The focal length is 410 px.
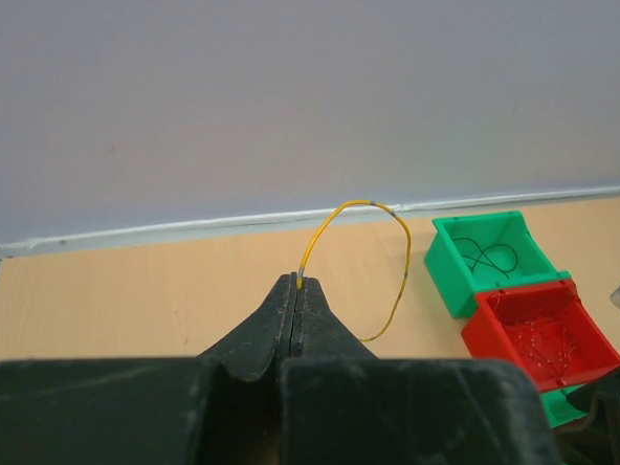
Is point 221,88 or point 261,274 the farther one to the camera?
point 261,274

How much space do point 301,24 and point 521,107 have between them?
350mm

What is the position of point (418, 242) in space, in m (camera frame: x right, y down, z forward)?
(0.163, 0.015, 0.615)

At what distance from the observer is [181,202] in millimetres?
569

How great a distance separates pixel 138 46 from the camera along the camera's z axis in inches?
16.01

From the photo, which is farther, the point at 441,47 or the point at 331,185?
the point at 331,185

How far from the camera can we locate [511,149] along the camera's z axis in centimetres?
64.3

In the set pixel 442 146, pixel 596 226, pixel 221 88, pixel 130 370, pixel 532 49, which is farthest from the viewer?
pixel 596 226

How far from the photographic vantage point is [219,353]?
0.260 ft

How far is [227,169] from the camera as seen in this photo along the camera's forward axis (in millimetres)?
546

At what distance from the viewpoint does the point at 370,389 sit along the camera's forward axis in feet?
0.106

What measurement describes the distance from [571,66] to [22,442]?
0.681 m

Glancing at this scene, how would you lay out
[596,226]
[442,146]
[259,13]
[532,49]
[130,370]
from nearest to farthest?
[130,370], [259,13], [532,49], [442,146], [596,226]

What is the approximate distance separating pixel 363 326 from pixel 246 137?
27.7 cm

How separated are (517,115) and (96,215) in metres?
0.609

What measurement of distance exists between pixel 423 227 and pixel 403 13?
313 millimetres

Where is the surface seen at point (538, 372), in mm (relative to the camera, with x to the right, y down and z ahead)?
(274, 167, 480)

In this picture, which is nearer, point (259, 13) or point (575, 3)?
point (259, 13)

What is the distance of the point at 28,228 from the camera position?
21.26 inches

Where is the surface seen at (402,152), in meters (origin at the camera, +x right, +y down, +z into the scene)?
(0.135, -0.116, 0.596)

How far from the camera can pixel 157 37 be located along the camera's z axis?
15.89 inches

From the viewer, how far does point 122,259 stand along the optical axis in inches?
21.07

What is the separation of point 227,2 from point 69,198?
1.031ft
